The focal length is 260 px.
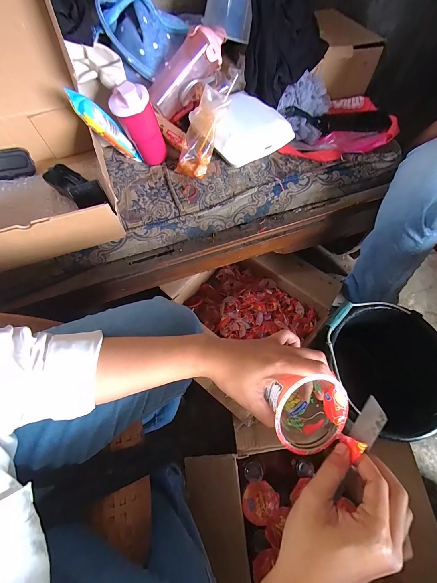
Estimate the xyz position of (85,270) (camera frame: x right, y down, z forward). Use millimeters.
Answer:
(-270, -43, 528)

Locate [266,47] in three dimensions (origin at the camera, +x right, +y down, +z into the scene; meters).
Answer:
(0.098, -0.499, 0.531)

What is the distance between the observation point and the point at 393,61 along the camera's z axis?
101.0cm

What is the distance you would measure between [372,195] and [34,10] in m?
0.73

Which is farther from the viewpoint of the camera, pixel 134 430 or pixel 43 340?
pixel 134 430

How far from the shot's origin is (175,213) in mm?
533

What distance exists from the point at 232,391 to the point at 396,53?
140.5 centimetres

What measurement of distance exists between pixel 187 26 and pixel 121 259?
57.4cm

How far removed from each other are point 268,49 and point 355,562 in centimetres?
76.8

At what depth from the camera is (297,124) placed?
0.60 metres

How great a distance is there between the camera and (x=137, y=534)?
0.36 metres

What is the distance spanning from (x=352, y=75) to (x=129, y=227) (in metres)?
0.64

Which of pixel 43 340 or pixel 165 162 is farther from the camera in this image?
pixel 165 162

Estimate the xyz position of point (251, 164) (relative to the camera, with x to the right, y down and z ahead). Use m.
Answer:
(0.076, -0.290, 0.593)

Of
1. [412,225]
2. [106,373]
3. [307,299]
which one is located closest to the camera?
[106,373]

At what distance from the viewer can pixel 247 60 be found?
0.56 meters

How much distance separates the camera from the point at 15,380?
24.0 centimetres

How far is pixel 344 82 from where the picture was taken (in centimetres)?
62.7

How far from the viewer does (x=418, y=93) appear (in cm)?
106.7

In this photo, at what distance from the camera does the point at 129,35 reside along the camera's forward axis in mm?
602

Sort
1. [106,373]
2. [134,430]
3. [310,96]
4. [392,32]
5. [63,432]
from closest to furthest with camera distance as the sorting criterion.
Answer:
[106,373] → [63,432] → [134,430] → [310,96] → [392,32]

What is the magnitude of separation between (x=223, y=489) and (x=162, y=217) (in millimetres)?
564
